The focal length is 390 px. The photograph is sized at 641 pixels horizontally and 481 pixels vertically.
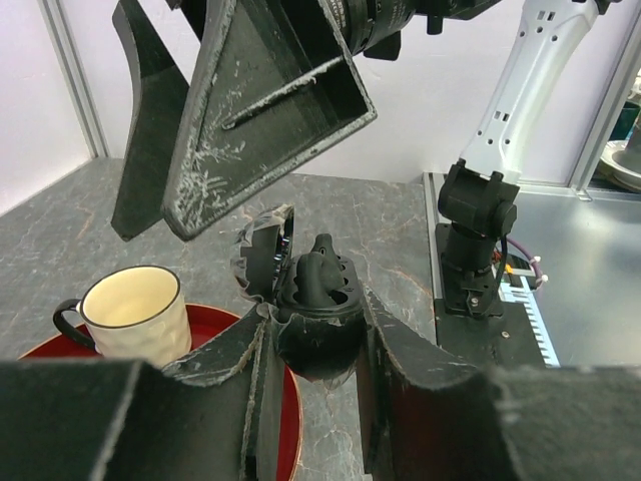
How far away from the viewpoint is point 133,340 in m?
0.348

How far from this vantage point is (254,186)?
131mm

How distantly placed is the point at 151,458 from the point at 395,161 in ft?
2.628

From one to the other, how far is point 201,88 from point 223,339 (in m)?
0.077

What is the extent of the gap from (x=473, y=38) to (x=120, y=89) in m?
0.694

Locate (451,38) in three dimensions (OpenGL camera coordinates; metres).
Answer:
(0.215, 0.350, -0.669)

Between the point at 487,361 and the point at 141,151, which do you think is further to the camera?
the point at 487,361

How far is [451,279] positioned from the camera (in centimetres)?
51.8

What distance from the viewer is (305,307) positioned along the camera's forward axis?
103 mm

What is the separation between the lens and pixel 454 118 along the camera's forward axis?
2.432 feet

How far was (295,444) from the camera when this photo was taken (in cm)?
32.4

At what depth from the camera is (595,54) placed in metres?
0.645

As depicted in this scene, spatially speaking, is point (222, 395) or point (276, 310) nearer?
point (222, 395)

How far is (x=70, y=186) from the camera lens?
739mm

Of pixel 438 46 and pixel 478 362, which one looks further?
pixel 438 46

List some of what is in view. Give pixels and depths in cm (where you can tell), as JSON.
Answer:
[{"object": "wireless bluetooth earbuds", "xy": [323, 269]}, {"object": "charging case", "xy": [315, 340], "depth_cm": 9.6}, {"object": "cream cup", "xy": [135, 319]}]

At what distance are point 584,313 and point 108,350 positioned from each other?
538 mm

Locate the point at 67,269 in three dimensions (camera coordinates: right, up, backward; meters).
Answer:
(-0.359, -0.037, -0.539)
